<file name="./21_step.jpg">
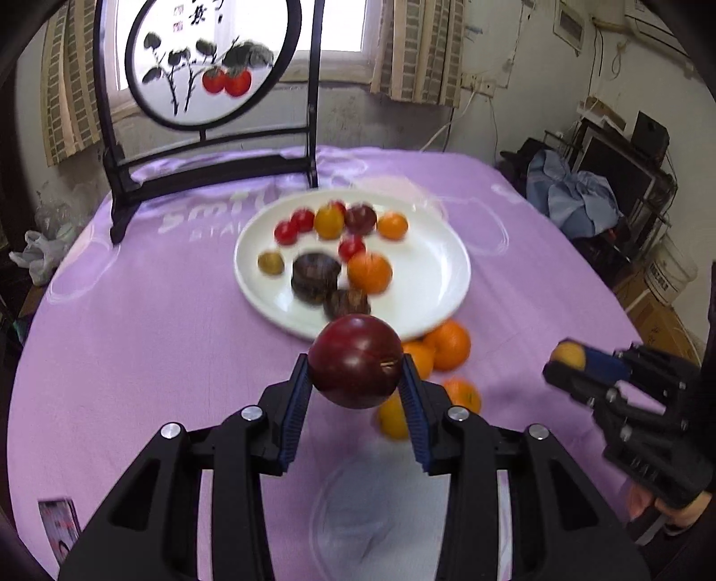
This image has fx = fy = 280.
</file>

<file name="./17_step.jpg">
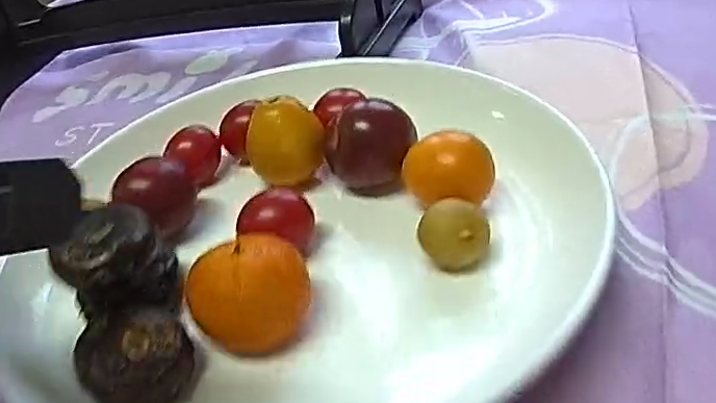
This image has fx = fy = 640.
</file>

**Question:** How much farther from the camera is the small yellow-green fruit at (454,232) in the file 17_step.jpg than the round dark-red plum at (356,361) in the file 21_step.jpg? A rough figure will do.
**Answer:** 0.13 m

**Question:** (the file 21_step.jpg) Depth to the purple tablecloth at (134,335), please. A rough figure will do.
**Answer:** approximately 0.22 m

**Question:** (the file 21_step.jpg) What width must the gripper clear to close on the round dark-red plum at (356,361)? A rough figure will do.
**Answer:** approximately 0.04 m

